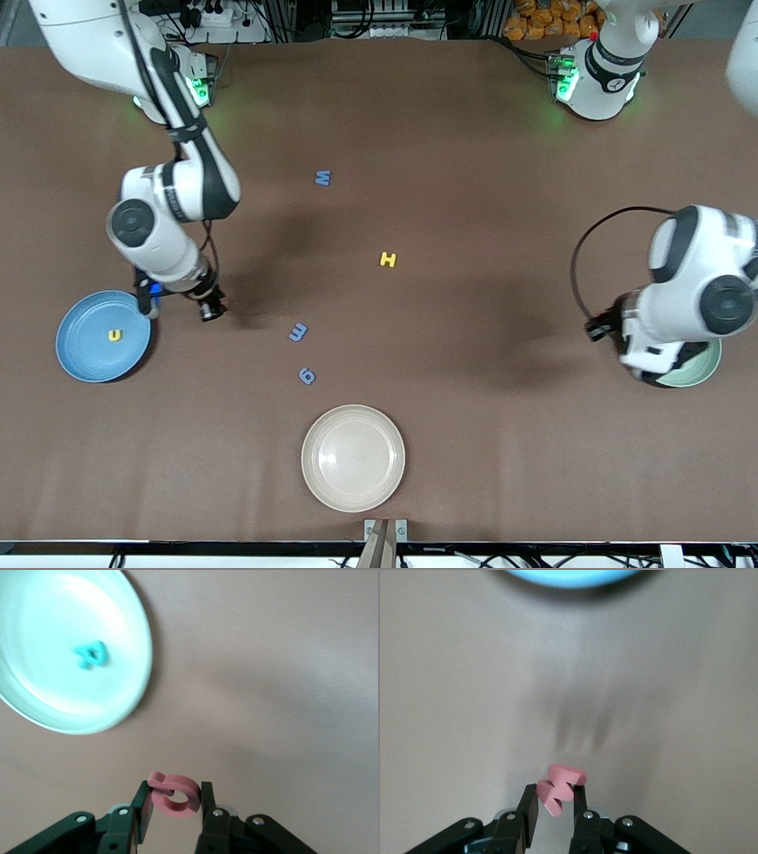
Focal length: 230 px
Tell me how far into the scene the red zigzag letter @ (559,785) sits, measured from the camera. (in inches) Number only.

5.6

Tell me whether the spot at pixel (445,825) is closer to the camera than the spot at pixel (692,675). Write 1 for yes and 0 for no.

0

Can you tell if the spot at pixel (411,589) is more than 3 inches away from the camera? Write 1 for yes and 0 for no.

1

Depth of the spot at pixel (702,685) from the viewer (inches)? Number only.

7.5

